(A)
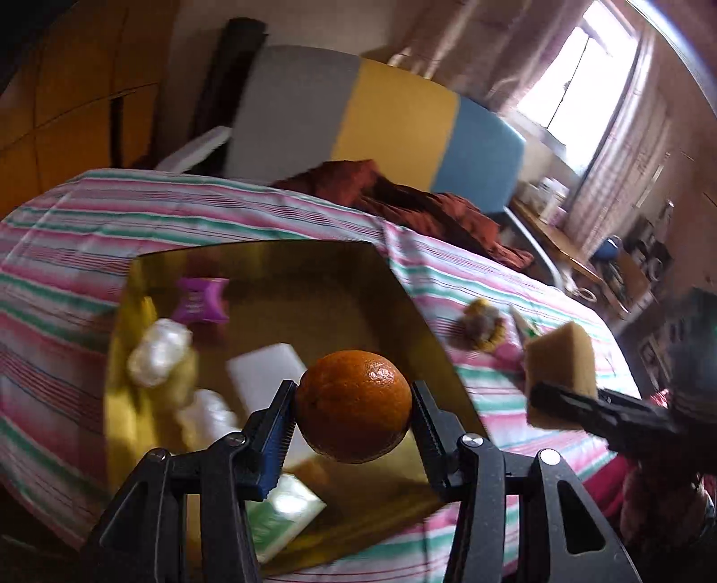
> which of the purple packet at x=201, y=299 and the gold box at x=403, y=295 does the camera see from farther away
the gold box
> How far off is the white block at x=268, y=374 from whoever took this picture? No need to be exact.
21 cm
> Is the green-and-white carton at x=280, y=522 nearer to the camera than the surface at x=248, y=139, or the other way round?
the green-and-white carton at x=280, y=522
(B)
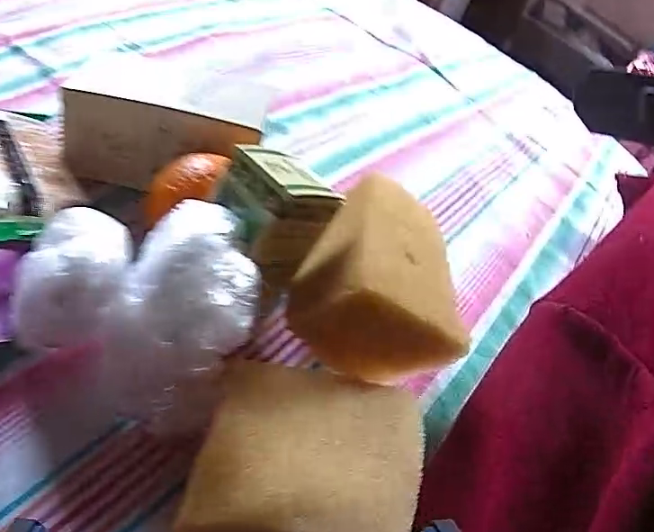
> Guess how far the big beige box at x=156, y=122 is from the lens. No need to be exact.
24 cm
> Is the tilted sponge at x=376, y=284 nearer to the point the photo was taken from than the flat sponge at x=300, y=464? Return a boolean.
false
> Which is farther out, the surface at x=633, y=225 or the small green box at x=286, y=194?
the surface at x=633, y=225
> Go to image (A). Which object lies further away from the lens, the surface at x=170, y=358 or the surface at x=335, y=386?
the surface at x=170, y=358
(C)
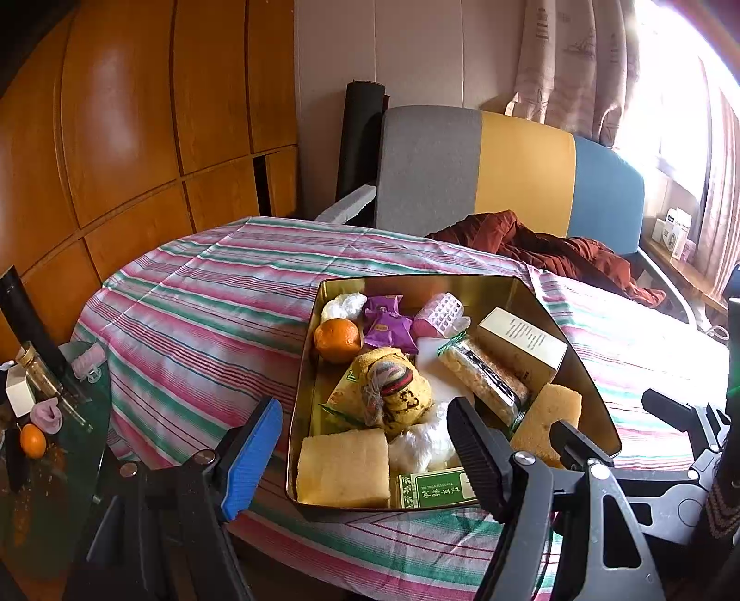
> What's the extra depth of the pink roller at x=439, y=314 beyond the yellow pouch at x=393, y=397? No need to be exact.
12 cm
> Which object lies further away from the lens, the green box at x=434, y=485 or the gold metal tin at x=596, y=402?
the gold metal tin
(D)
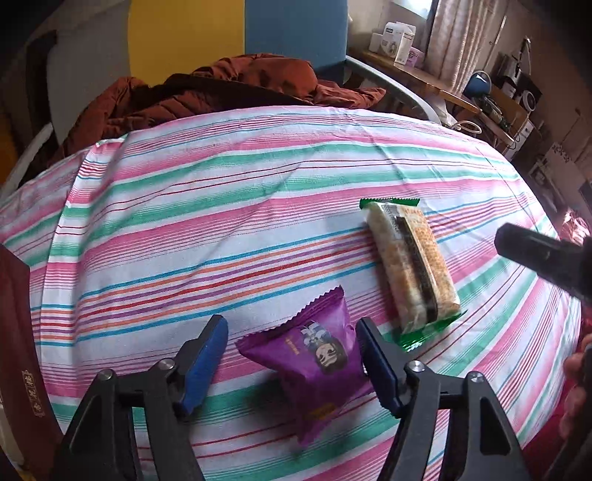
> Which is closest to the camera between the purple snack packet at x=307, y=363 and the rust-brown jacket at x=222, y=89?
the purple snack packet
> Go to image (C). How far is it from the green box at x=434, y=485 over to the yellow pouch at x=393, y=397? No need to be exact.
7 cm
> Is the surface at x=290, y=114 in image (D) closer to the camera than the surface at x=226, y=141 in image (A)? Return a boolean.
true
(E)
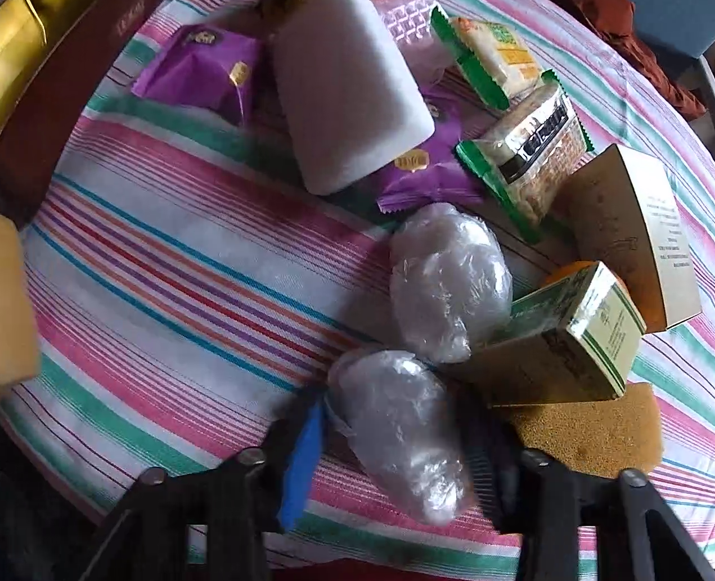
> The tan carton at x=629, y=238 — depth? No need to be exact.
12 cm
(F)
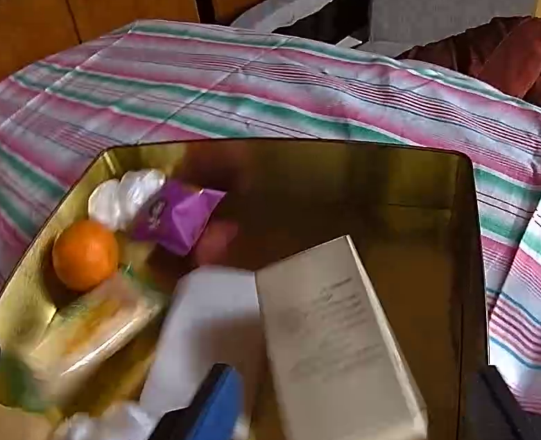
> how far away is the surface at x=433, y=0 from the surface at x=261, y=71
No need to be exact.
57 cm
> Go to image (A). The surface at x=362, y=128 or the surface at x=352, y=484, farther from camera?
the surface at x=362, y=128
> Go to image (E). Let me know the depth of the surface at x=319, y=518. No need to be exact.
12 cm
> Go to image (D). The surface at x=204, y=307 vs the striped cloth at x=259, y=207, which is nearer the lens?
the surface at x=204, y=307
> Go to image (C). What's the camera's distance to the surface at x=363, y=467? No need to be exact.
18 cm
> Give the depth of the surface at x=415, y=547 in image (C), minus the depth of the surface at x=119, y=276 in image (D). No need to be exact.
4 cm
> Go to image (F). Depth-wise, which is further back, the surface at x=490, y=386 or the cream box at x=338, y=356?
the cream box at x=338, y=356
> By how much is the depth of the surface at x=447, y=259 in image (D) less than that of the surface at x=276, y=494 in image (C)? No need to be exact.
3 cm
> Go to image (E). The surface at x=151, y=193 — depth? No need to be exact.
14 cm
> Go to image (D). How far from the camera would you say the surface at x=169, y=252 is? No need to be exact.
13 cm
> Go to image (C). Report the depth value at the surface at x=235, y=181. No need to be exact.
91 cm
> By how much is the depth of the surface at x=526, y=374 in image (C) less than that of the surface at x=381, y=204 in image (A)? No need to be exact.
31 cm
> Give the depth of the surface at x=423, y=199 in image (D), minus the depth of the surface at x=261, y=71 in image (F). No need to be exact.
-27 cm
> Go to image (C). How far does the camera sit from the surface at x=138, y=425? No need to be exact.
23 cm
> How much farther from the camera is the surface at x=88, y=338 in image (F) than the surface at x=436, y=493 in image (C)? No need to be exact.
7 cm
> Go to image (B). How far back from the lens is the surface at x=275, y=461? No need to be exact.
15 cm
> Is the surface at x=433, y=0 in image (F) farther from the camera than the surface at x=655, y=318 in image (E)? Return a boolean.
true
